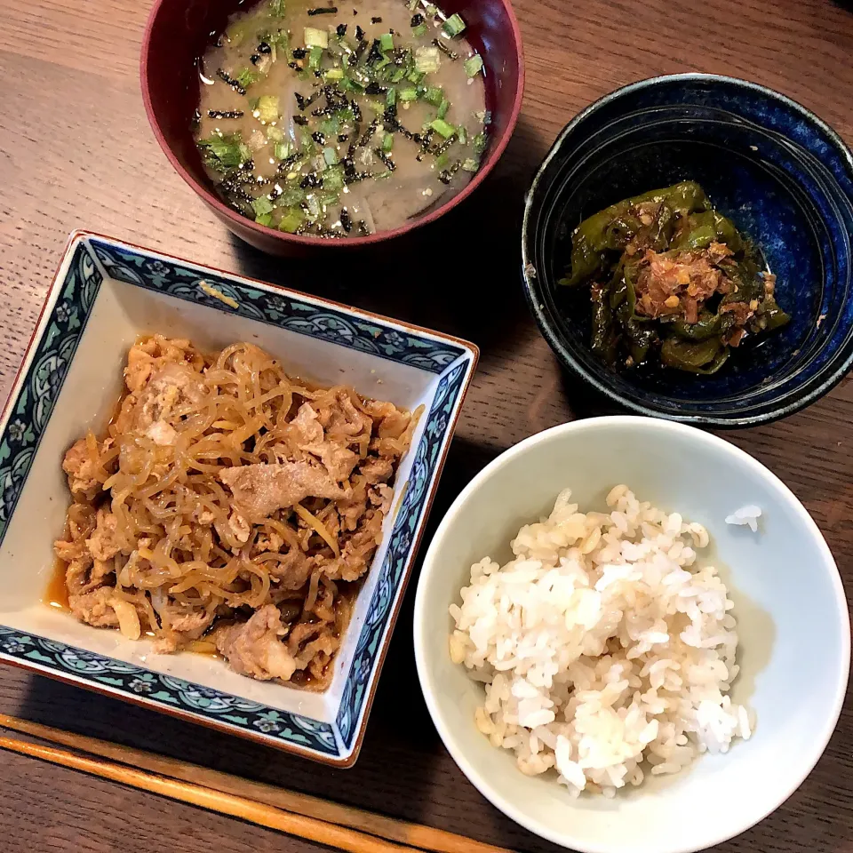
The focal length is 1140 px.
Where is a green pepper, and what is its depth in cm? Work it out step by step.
Location: (621, 227)
Opposite edges: (561, 280), (697, 184)
Size in pixels = sqrt((697 - 561)^2 + (280 - 184)^2) = 166 px
Actual size ≈ 4.9 cm
Depth = focal length * actual size / size in pixels = 1140 * 4.9 / 166 = 33.7 cm
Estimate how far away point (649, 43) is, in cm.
36.4
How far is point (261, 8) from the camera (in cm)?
33.2
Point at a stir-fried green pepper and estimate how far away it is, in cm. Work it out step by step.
Location: (670, 281)
Opposite edges: (572, 233), (778, 327)
Size in pixels = sqrt((778 - 572)^2 + (327 - 233)^2) = 226 px
Actual size ≈ 6.6 cm
Depth = focal length * actual size / size in pixels = 1140 * 6.6 / 226 = 33.3 cm
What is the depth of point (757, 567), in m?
0.313
